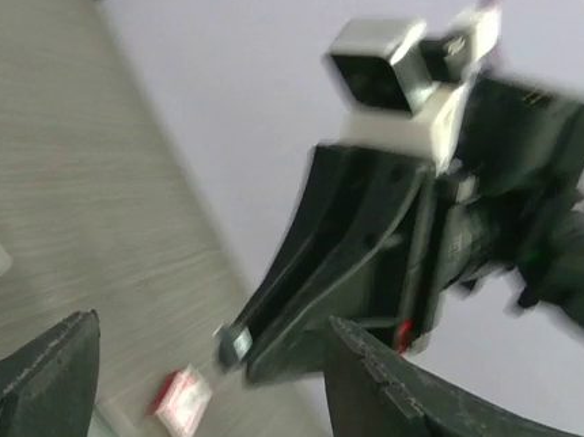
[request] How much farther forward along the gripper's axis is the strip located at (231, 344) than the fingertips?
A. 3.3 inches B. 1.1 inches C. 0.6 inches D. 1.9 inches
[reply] D
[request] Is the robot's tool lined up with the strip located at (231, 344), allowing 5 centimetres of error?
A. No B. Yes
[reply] A
